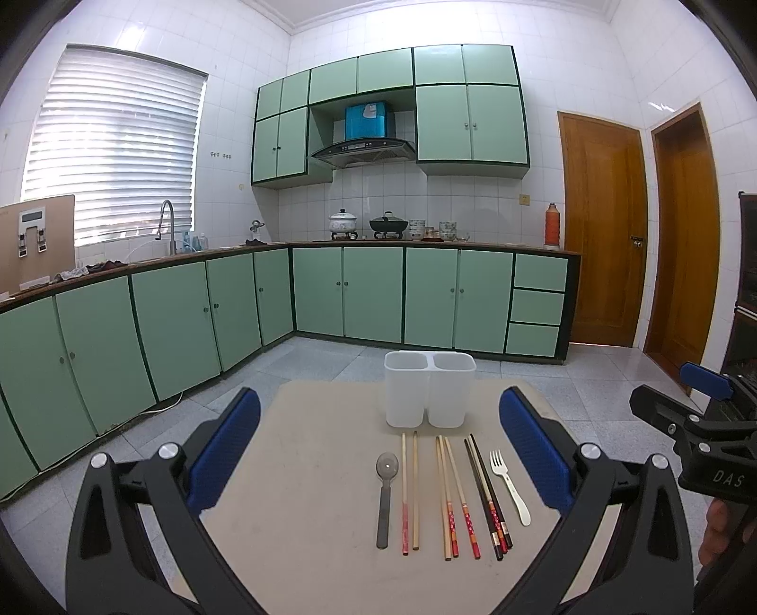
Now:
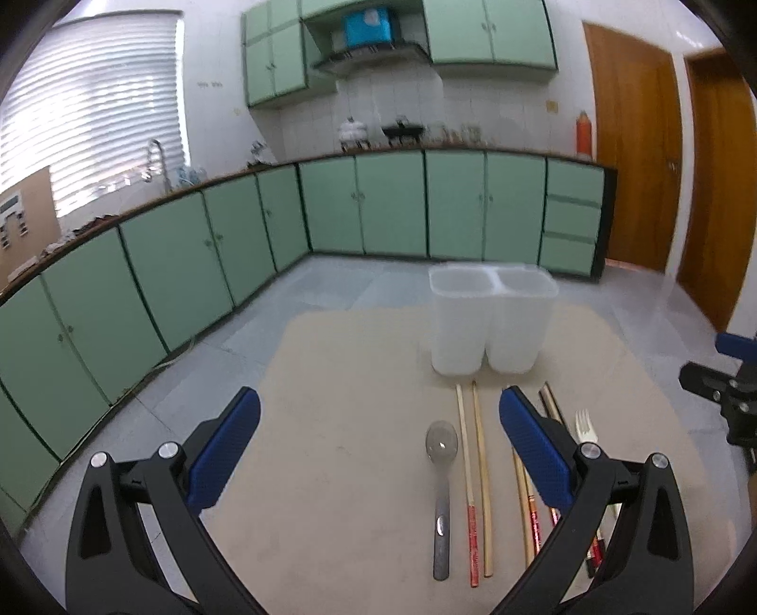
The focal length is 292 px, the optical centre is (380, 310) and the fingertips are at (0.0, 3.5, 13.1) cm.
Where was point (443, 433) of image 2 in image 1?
[388, 460]
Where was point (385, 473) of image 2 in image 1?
[346, 482]
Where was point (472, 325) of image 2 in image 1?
[410, 390]
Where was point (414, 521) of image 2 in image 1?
[364, 512]
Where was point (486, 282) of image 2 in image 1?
[424, 361]
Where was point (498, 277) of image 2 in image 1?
[432, 358]
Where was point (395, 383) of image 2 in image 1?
[358, 429]
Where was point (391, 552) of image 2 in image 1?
[347, 529]
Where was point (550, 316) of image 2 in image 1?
[471, 386]
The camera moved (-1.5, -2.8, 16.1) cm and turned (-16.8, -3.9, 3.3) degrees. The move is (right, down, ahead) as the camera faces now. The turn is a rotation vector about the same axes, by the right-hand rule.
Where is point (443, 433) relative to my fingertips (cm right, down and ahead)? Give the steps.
Match in image 1: (388, 460)
Lens distortion: too large to triangulate
Estimated depth ≈ 28.5 cm
Right of the camera ≈ 6.6 cm
Down from the camera ≈ 13.1 cm
Offset = (right, down, depth) - fingertips = (6.6, 13.1, 28.5) - (0.0, 3.5, 13.1) = (6.6, 9.6, 15.4) cm
If I closed now, would that point be between the fingertips? no
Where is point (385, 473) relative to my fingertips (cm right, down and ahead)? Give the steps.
Match in image 1: (346, 482)
Lens distortion: too large to triangulate
Estimated depth ≈ 25.0 cm
Right of the camera ≈ 0.5 cm
Down from the camera ≈ 15.8 cm
Offset = (right, down, depth) - fingertips = (0.5, 15.8, 25.0) - (0.0, 3.5, 13.1) = (0.5, 12.3, 11.9) cm
If I closed now, would that point be between the fingertips? no
